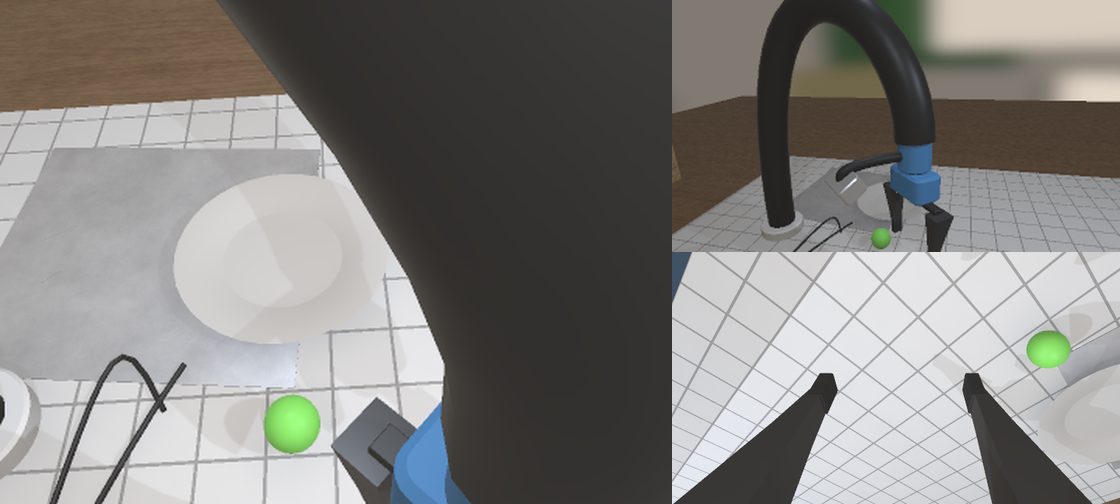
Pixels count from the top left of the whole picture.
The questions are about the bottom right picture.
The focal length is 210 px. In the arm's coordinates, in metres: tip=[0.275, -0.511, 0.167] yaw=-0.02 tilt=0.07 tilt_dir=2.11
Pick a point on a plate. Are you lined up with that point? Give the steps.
Plate: pixel (1107, 415)
Going straight down, the gripper lands at: (910, 321)
Gap right in the image ≈ 0.270 m
Gap up in the image ≈ -0.128 m
Image right, in the arm's axes = (cos(yaw), sin(yaw)) = (cos(-0.02), sin(-0.02)) = (1.000, -0.020)
Image up, in the arm's axes = (-sin(yaw), cos(yaw)) = (0.020, 1.000)
Move = gap right × image right + gap up × image up = 0.270 × (1.000, -0.020) + (-0.128) × (0.020, 1.000) = (0.267, -0.133) m
New position = tip + move = (0.275, -0.511) + (0.267, -0.133) = (0.542, -0.644) m
Distance to move = √(0.267² + (-0.133)²) = 0.298 m
Lined up (within 0.02 m)? 0.298 ≥ 0.02, so no
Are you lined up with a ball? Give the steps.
Ball: pixel (1048, 349)
Going straight down, the gripper lands at: (910, 321)
Gap right in the image ≈ 0.136 m
Gap up in the image ≈ -0.012 m
Image right, in the arm's axes = (cos(yaw), sin(yaw)) = (cos(-0.02), sin(-0.02)) = (1.000, -0.020)
Image up, in the arm's axes = (-sin(yaw), cos(yaw)) = (0.020, 1.000)
Move = gap right × image right + gap up × image up = 0.136 × (1.000, -0.020) + (-0.012) × (0.020, 1.000) = (0.136, -0.015) m
New position = tip + move = (0.275, -0.511) + (0.136, -0.015) = (0.411, -0.526) m
Distance to move = √(0.136² + (-0.015)²) = 0.137 m
Lined up (within 0.02 m)? 0.137 ≥ 0.02, so no
